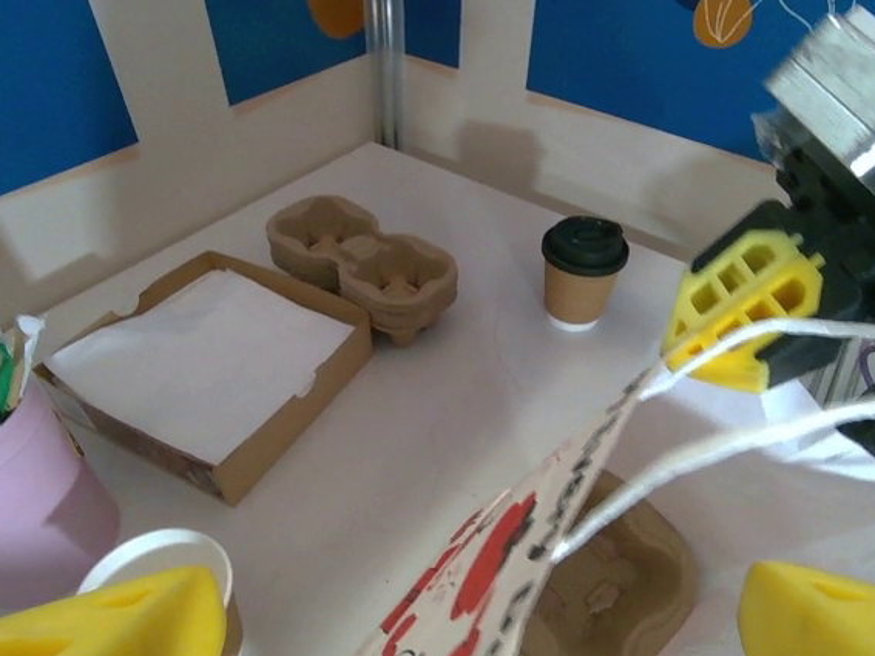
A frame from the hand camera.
Imagine walking toward the camera from a point far beyond both objects along its line of sight. Which would you reach second, the pink cup near (45, 513) or the kraft paper cup near (584, 247)? the pink cup
To get the kraft paper cup near (584, 247) sharp after focusing on the pink cup near (45, 513), would the focus have to move closer in? no
Which side edge of the image, right or left, would the kraft paper cup near (584, 247) reach first if pushed sideways along the shortest route out? right
In a horizontally flipped copy of this photo, which side of the pink cup near (45, 513) would the kraft paper cup near (584, 247) be on: left or right? left
Ranking the objects by how close they appear to the image's bottom edge, closest first, does the kraft paper cup near (584, 247) rank above the pink cup near (45, 513)? no
